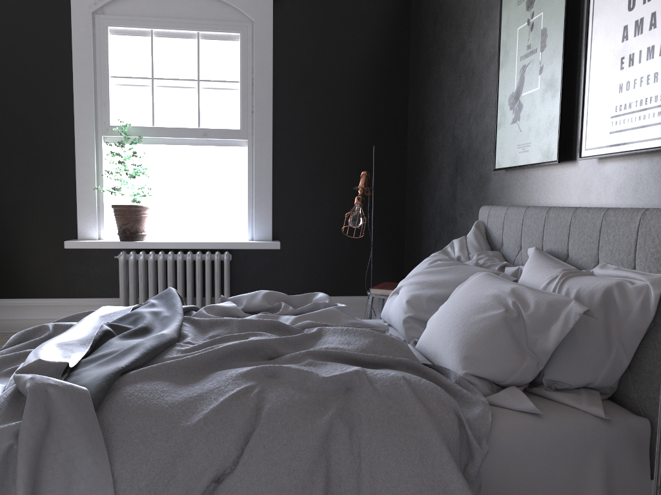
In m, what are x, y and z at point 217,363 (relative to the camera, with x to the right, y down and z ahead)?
(-0.44, 0.40, 2.21)

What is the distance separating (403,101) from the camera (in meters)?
5.86

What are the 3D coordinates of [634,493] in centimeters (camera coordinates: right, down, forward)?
(106, 82, 199)

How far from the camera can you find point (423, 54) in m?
5.37

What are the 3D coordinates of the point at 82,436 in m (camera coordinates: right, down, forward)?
(-0.72, 0.52, 1.66)

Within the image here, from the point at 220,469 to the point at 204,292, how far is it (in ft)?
13.8

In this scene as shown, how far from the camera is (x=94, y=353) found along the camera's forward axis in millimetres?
2272

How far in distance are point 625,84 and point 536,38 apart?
90 cm

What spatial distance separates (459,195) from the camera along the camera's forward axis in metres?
4.42

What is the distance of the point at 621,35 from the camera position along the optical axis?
2.38 meters

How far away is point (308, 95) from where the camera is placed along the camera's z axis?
18.8ft

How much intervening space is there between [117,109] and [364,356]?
425cm

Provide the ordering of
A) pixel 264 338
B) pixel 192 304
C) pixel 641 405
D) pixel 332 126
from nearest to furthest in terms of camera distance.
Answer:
1. pixel 641 405
2. pixel 264 338
3. pixel 192 304
4. pixel 332 126

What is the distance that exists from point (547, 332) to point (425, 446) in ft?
2.15

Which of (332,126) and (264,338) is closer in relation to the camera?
(264,338)

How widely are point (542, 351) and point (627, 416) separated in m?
0.36

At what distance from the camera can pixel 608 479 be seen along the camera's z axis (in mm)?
1964

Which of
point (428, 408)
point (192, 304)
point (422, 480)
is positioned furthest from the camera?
point (192, 304)

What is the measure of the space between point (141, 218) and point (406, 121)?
2809 mm

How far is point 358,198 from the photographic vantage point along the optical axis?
4.45m

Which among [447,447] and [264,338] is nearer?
[447,447]

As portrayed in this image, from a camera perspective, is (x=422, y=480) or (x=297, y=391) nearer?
(x=422, y=480)

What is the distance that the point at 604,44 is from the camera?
2.50 metres
